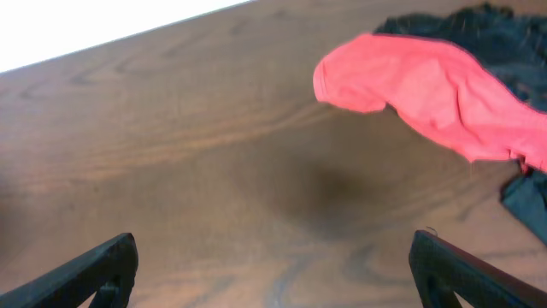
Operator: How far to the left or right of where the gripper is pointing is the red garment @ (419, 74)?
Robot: From here, 18.9 cm right.
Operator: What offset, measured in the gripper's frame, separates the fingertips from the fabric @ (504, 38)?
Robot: 29.6 cm right, 5.8 cm up and 30.9 cm forward.
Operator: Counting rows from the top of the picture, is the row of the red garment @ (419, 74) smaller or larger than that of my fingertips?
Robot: The row number is smaller for the red garment @ (419, 74).
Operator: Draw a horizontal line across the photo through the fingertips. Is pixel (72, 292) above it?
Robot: No.
